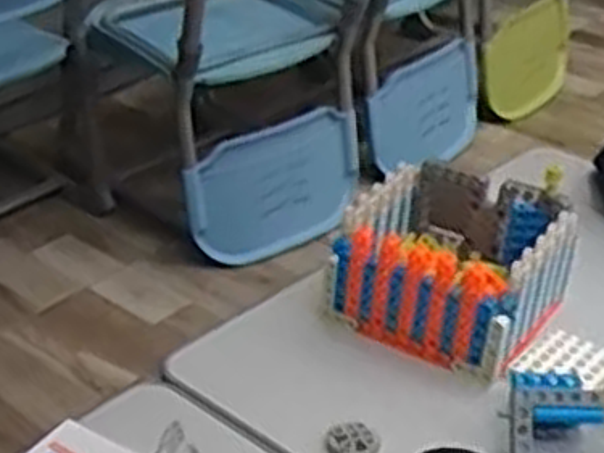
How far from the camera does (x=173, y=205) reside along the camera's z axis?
211.3cm

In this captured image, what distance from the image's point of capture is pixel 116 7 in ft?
6.15

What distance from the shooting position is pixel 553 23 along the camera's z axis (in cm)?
236.2

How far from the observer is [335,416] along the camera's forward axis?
26.15 inches

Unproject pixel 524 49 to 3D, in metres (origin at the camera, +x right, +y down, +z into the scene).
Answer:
(0.447, -0.361, 2.323)

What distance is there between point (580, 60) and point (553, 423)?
217.5 centimetres

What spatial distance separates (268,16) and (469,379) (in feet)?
4.73

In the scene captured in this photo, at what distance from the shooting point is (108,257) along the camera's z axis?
6.463ft

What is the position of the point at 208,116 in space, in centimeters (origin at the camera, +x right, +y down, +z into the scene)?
(-19.0, -21.9, 216.4)

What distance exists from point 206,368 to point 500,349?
7.32 inches

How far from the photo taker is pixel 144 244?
1983 millimetres

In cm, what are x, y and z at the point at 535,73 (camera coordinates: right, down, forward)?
(48.2, -31.9, 238.1)

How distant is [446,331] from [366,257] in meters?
0.07

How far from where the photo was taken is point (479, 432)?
67.7 cm

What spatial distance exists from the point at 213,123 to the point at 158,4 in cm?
31.4

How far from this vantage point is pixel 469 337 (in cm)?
70.7

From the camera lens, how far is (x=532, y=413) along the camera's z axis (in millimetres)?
643
